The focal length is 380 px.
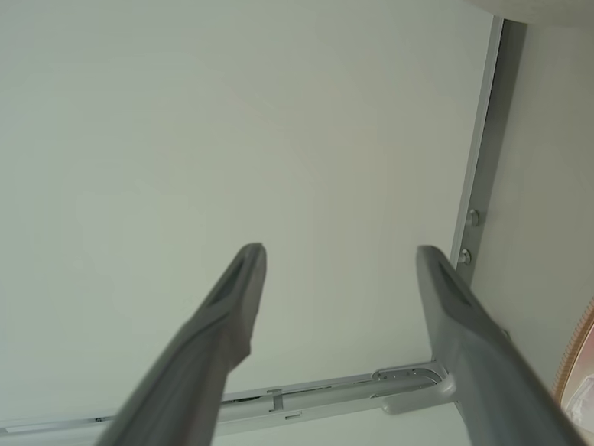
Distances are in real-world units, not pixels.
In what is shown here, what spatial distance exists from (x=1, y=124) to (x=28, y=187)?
106 mm

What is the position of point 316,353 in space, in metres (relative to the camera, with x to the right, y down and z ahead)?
(0.047, 0.312, 0.888)

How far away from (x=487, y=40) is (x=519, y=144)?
197 mm

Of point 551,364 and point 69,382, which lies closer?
point 551,364

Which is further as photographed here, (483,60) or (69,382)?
(69,382)

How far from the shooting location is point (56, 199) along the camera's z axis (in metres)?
0.66

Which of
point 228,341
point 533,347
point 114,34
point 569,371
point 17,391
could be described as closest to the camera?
point 228,341

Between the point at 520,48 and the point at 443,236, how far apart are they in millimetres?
381

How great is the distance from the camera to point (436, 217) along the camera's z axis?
29.59 inches

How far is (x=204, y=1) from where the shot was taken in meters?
0.56

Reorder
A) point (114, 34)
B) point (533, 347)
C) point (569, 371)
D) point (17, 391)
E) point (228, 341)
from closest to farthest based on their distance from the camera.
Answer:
point (228, 341) < point (569, 371) < point (114, 34) < point (533, 347) < point (17, 391)

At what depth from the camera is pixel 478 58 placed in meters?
0.61

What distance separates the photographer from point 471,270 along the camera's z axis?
0.86 metres

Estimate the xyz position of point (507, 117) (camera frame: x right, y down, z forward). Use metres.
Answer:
(0.410, -0.206, 0.694)

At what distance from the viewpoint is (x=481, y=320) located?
0.08 meters

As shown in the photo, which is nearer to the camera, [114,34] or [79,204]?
[114,34]

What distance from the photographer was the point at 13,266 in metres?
0.71

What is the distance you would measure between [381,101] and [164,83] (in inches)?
14.03

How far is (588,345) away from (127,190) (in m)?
0.70

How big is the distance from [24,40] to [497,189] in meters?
0.86

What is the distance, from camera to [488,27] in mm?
593

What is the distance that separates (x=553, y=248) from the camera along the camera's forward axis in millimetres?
593

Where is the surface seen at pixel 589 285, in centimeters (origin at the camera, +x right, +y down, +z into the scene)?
(44.2, 9.5, 52.3)
